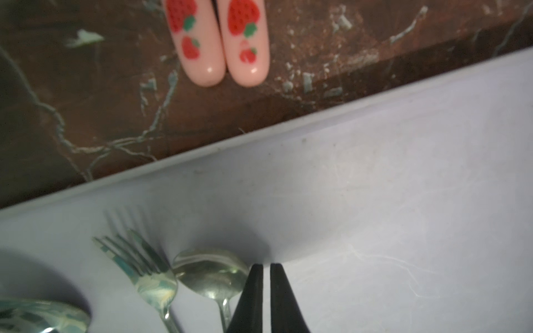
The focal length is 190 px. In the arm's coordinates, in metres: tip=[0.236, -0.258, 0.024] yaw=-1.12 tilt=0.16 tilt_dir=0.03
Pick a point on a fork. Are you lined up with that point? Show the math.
Fork: pixel (138, 260)
Going straight down, the gripper lands at: (265, 259)
Offset right in the picture ≈ -0.067 m
Offset up in the picture ≈ 0.005 m
Picture right, in the arm's axes = (cos(yaw), sin(yaw)) = (cos(-1.12), sin(-1.12)) = (0.436, -0.900)
Picture up, in the arm's axes = (-sin(yaw), cos(yaw)) = (0.900, 0.436)
Move = offset right · picture right + offset up · picture up = -0.067 · (0.436, -0.900) + 0.005 · (0.900, 0.436) = (-0.025, 0.062) m
Target = tip + move = (0.236, -0.258) + (-0.025, 0.062) = (0.211, -0.196) m
Length of the move = √((-0.025)² + 0.062²) = 0.067 m
Lined up (within 0.02 m)? 0.067 ≥ 0.02, so no
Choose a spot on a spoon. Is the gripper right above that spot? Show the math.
Spoon: pixel (210, 274)
Going straight down, the gripper lands at: (265, 259)
Offset right in the picture ≈ -0.028 m
Offset up in the picture ≈ 0.001 m
Picture right, in the arm's axes = (cos(yaw), sin(yaw)) = (cos(-1.12), sin(-1.12)) = (0.436, -0.900)
Picture up, in the arm's axes = (-sin(yaw), cos(yaw)) = (0.900, 0.436)
Move = offset right · picture right + offset up · picture up = -0.028 · (0.436, -0.900) + 0.001 · (0.900, 0.436) = (-0.011, 0.026) m
Target = tip + move = (0.236, -0.258) + (-0.011, 0.026) = (0.225, -0.232) m
Length of the move = √((-0.011)² + 0.026²) = 0.028 m
Lined up (within 0.02 m)? 0.028 ≥ 0.02, so no
